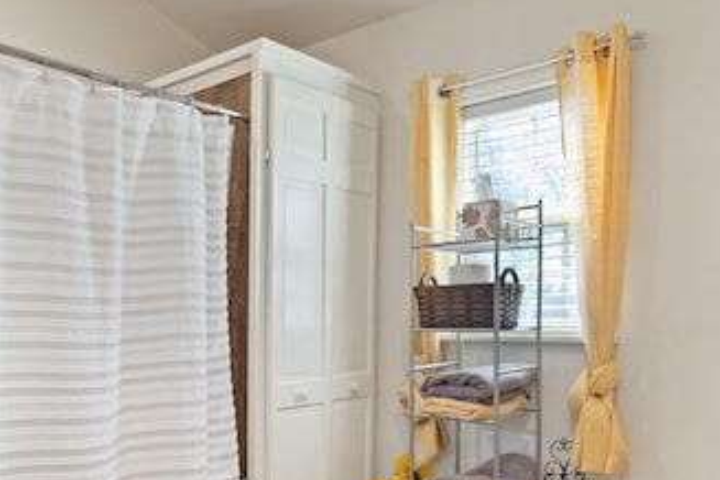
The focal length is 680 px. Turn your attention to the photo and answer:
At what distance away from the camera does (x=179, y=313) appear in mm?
2174

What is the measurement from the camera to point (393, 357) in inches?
111

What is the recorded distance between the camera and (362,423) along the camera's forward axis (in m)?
2.78

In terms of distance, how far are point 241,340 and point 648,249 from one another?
1.40m

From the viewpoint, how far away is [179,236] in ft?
7.19

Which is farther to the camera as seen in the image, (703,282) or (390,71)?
(390,71)

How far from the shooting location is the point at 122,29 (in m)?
2.90

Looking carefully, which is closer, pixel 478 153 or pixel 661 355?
pixel 661 355

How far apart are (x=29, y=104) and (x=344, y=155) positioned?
4.00ft

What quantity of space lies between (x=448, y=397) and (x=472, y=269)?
44cm

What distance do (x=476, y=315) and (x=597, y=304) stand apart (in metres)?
0.38

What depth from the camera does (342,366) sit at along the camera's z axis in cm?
269

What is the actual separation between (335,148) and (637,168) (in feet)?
3.56

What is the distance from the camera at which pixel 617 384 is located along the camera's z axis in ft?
7.35

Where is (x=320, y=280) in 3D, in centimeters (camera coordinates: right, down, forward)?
(-16, 16, 260)

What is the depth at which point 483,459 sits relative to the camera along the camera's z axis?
2526 millimetres

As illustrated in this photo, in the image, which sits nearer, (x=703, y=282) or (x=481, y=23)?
(x=703, y=282)

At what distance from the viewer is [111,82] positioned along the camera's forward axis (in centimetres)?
209

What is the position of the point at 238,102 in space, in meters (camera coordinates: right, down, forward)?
(-0.45, -0.50, 2.50)

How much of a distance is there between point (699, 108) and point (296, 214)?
135 cm

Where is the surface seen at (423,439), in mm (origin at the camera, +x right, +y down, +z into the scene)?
(237, 759, 2575)
